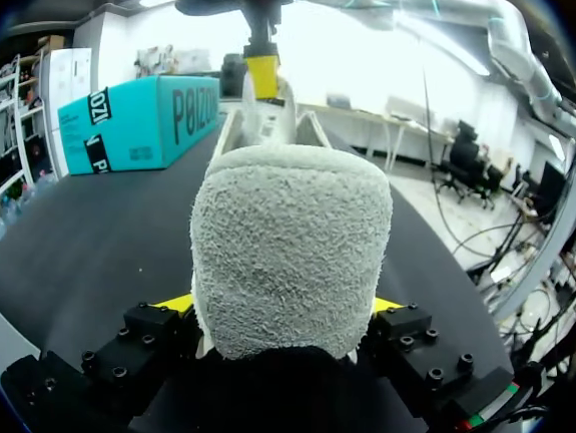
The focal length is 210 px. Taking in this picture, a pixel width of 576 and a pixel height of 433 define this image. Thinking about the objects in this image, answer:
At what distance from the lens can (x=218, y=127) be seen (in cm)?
58.2

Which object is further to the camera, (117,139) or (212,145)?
(212,145)

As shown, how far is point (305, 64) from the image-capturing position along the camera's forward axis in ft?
7.784

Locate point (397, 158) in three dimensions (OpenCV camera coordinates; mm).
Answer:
(1905, -992, 3238)

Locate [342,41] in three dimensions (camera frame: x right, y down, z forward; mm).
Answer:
(808, -2499, 2193)

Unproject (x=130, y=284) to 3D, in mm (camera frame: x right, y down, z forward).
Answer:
(-123, 54, 127)

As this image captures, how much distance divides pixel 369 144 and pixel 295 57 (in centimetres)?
177.8

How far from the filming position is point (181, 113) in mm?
326

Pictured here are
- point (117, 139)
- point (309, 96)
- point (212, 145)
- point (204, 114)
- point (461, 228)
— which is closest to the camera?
point (117, 139)

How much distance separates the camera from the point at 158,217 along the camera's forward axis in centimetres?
20.2

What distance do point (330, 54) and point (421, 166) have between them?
250.3cm

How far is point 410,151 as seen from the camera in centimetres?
315.4

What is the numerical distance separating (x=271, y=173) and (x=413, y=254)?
20.7 cm

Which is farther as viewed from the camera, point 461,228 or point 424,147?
point 424,147

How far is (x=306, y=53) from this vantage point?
2284mm

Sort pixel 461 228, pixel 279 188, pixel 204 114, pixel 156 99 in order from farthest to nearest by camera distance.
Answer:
pixel 461 228
pixel 204 114
pixel 156 99
pixel 279 188

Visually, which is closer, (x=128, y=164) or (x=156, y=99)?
(x=156, y=99)

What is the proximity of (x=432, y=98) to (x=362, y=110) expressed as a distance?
66.38 inches

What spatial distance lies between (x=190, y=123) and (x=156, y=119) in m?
0.136

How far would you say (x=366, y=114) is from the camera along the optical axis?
7.613 ft

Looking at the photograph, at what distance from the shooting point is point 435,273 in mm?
175

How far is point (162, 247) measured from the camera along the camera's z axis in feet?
0.547

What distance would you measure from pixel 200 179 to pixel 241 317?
0.264m
